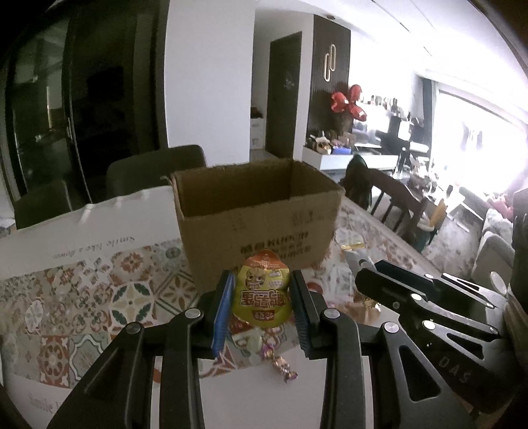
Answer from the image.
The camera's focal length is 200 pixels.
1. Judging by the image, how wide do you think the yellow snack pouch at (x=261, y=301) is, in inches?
1.2
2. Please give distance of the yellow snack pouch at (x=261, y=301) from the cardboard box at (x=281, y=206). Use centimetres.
15.1
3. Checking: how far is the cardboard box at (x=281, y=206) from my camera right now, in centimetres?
24.0
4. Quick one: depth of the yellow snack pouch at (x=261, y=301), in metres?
0.104
